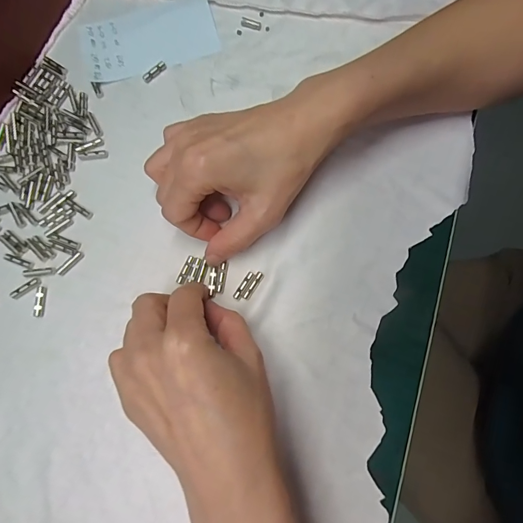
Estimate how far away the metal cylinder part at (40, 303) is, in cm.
24.6
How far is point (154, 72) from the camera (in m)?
0.278
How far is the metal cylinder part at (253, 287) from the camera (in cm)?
24.1
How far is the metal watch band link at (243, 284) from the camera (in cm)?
24.2
